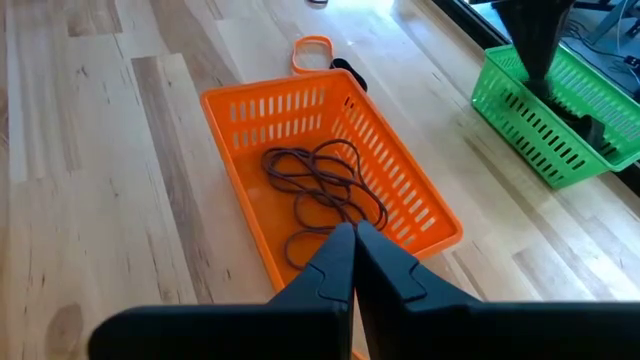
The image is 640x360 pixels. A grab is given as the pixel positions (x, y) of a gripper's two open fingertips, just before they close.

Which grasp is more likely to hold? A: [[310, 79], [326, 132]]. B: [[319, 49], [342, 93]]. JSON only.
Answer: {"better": "A", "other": "finger_hits_object"}

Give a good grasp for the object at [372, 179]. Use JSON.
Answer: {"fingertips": [[388, 232], [436, 304]]}

